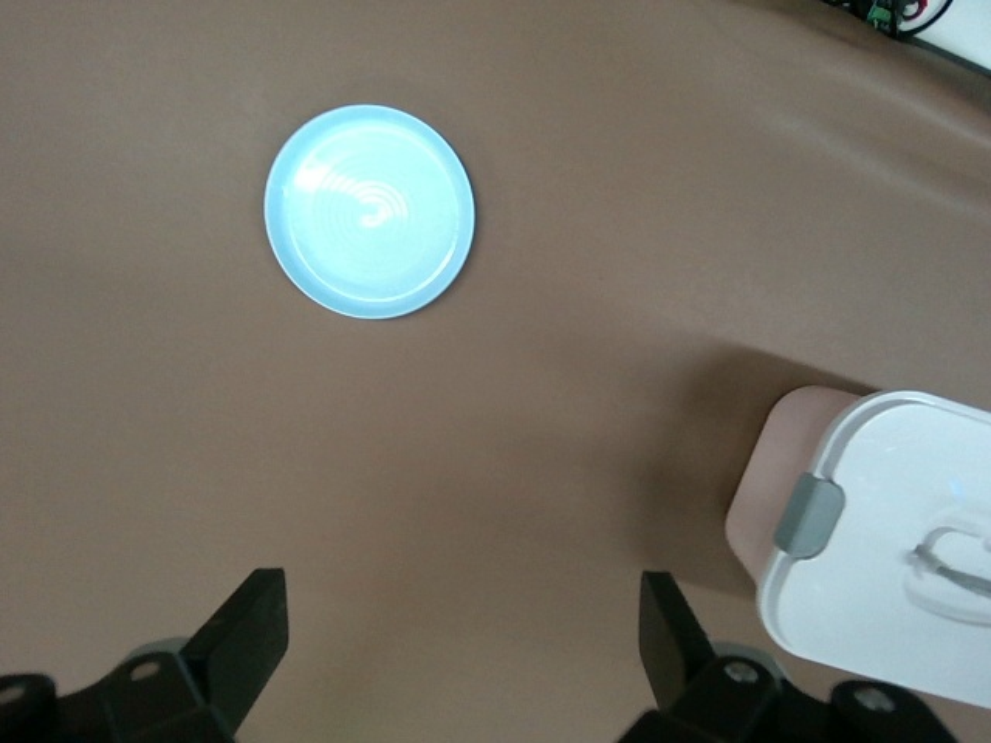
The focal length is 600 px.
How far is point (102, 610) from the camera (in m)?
0.61
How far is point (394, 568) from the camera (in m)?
0.62
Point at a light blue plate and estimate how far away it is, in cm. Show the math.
Pixel: (369, 205)
Edges: (369, 106), (369, 318)
Size in the image = 318 − 106 = 212 px
Real size ≈ 18.5 cm
Distance = focal length × real size ÷ size in the image = 600 × 18.5 ÷ 212 = 52.4 cm
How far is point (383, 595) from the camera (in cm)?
62.4
